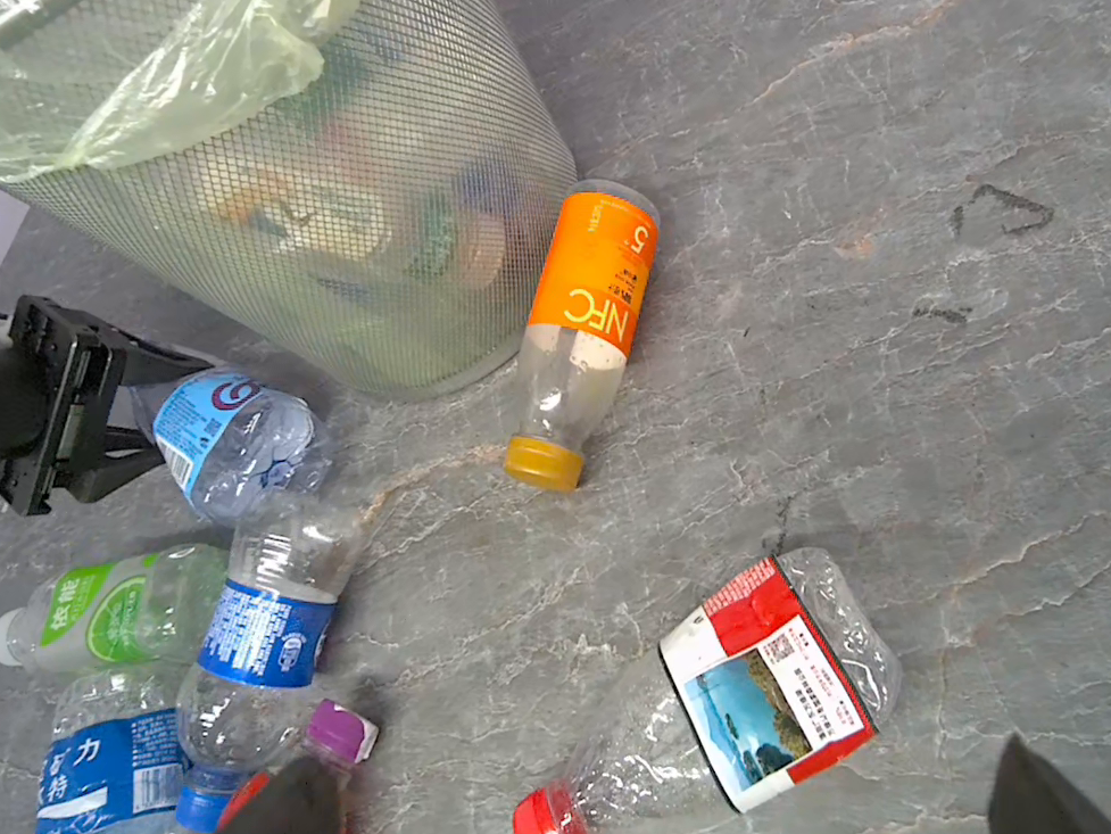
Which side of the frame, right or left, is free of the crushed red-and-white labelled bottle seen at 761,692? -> left
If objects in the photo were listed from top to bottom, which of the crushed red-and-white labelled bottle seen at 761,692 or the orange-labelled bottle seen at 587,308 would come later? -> the crushed red-and-white labelled bottle
